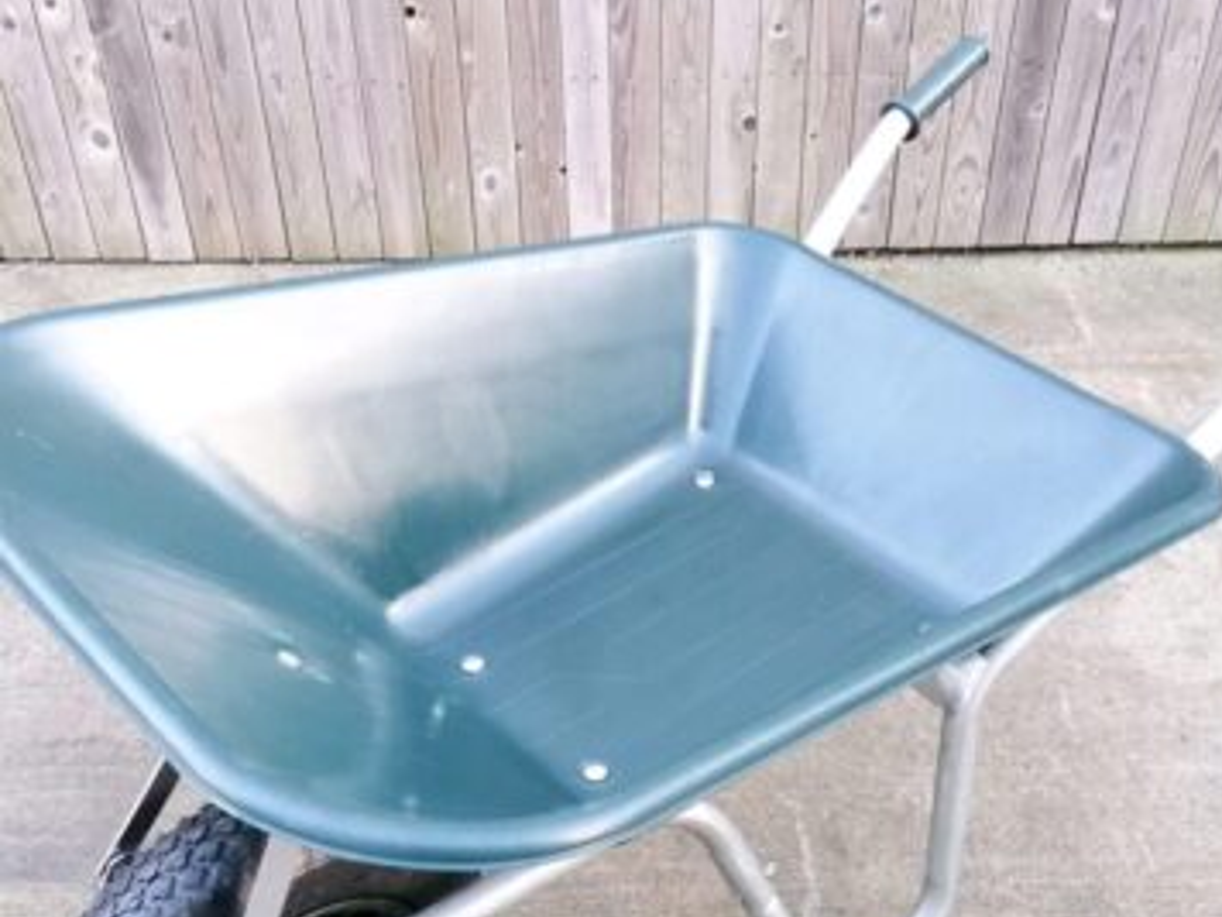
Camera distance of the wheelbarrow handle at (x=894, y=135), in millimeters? Depth: 1777 mm.
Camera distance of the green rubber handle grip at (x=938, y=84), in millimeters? Depth: 1791 mm.
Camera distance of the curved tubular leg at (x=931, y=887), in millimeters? Depth: 1688 mm.
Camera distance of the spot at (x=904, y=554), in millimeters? Depth: 1620 mm.
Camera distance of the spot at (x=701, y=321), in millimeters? Depth: 1740 mm.
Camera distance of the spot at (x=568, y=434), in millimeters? Depth: 1686 mm.
